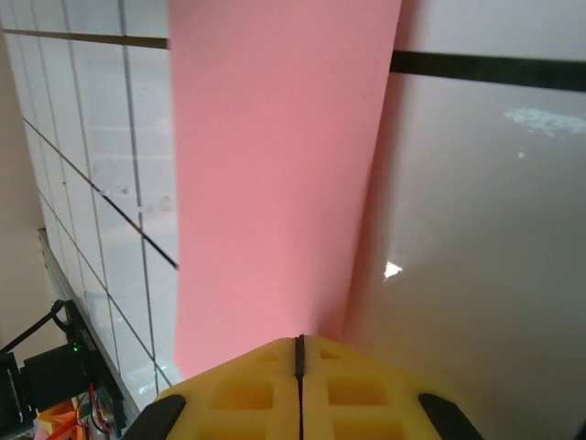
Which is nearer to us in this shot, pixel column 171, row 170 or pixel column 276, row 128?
pixel column 276, row 128
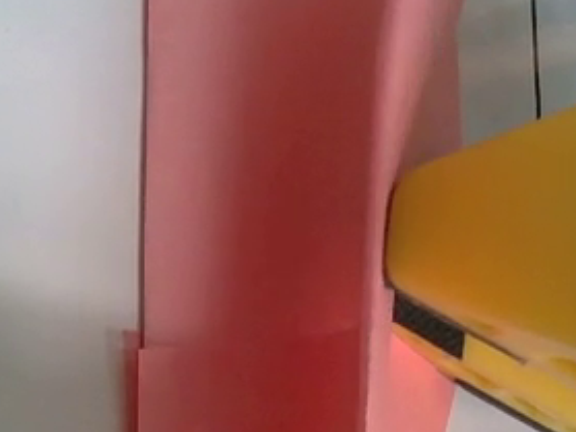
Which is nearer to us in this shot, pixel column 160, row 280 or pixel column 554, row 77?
pixel column 160, row 280
